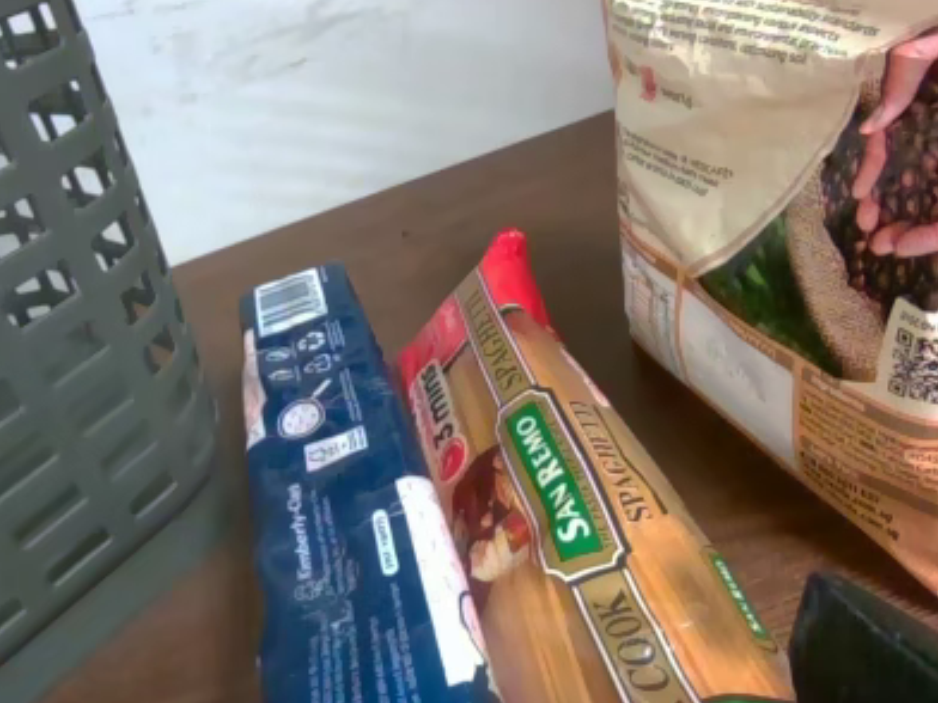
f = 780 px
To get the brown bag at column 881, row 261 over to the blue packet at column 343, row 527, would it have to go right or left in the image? left
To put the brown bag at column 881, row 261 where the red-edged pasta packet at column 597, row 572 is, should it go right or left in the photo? left
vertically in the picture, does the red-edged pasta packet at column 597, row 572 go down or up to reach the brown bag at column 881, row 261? up
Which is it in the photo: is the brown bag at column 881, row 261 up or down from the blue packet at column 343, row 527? up
